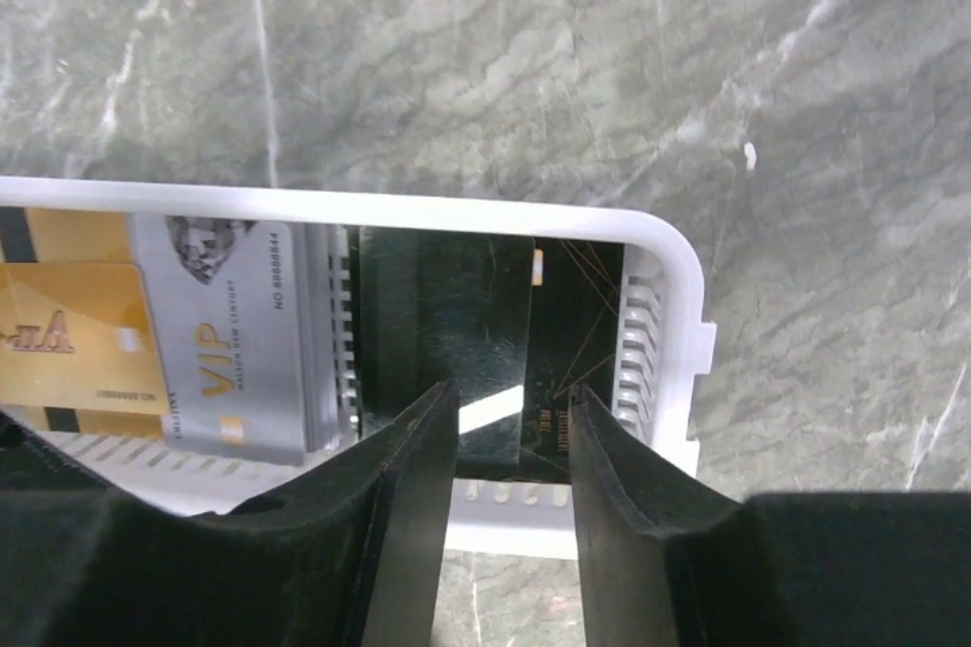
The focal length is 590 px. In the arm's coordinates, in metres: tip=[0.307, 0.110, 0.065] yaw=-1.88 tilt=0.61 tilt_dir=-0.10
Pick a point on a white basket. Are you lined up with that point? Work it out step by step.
White basket: at (511, 518)
Where the gripper would land if lowered vertically: (538, 335)
Offset right in the picture ≈ -0.004 m
Offset up in the picture ≈ -0.052 m
Picture right, in the arm's axes = (cos(yaw), sin(yaw)) = (cos(-1.88), sin(-1.88)) = (-0.304, -0.953)
Picture up, in the arm's axes = (-sin(yaw), cos(yaw)) = (0.953, -0.304)
Move = offset right · picture right + offset up · picture up = -0.004 · (-0.304, -0.953) + (-0.052) · (0.953, -0.304) = (-0.048, 0.020) m
Target = tip + move = (0.307, 0.110) + (-0.048, 0.020) = (0.259, 0.130) m
Distance to move = √((-0.048)² + 0.020²) = 0.052 m
Lined up (within 0.02 m)? 0.052 ≥ 0.02, so no
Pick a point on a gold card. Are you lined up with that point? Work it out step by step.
Gold card: at (51, 317)
Where the gripper would land if lowered vertically: (538, 335)
Offset right in the picture ≈ -0.167 m
Offset up in the picture ≈ 0.006 m
Picture right, in the arm's axes = (cos(yaw), sin(yaw)) = (cos(-1.88), sin(-1.88)) = (-0.304, -0.953)
Picture up, in the arm's axes = (-sin(yaw), cos(yaw)) = (0.953, -0.304)
Move = offset right · picture right + offset up · picture up = -0.167 · (-0.304, -0.953) + 0.006 · (0.953, -0.304) = (0.056, 0.157) m
Target = tip + move = (0.307, 0.110) + (0.056, 0.157) = (0.363, 0.267) m
Distance to move = √(0.056² + 0.157²) = 0.167 m
Lined up (within 0.02 m)? 0.167 ≥ 0.02, so no
